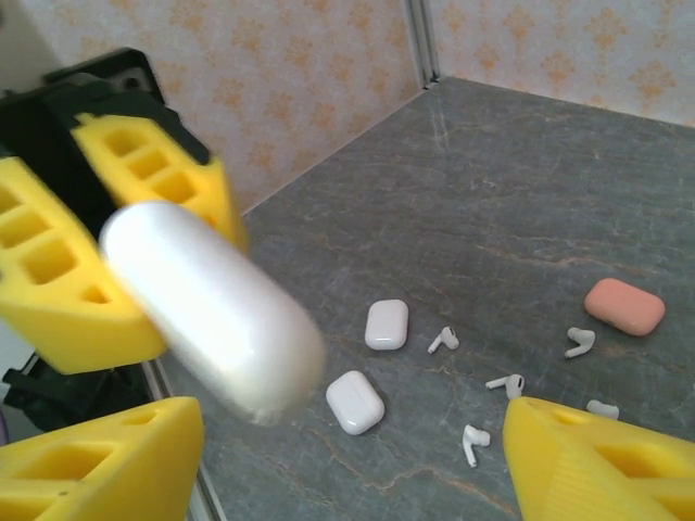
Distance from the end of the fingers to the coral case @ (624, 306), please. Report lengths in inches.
15.0 inches
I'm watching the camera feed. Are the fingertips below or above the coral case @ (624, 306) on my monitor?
below
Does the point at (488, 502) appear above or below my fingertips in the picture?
below
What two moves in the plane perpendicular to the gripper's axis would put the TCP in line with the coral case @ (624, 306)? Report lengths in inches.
9.7 inches right, 5.3 inches down
